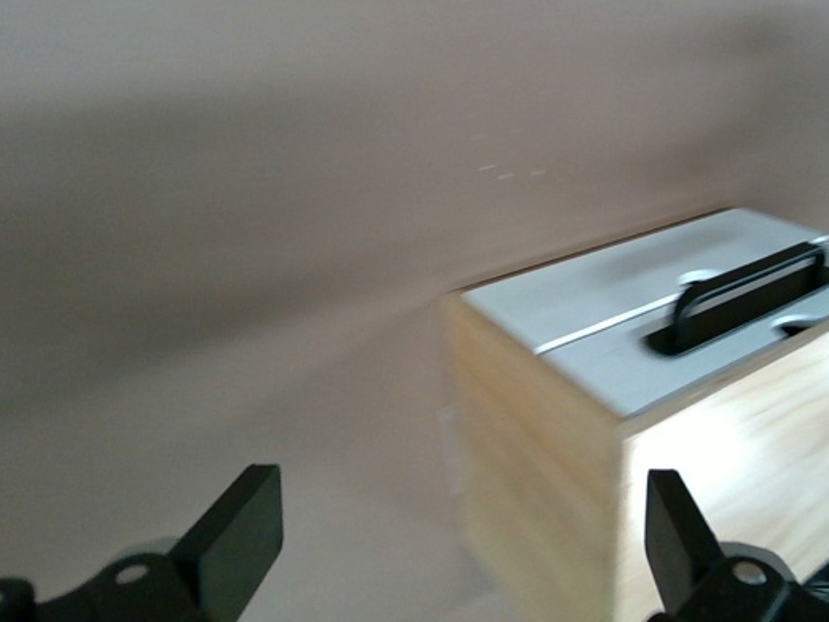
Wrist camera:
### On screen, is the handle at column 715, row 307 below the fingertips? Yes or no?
No.

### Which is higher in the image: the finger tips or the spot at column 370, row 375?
The spot at column 370, row 375.

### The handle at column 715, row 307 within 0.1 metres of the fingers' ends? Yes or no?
No.

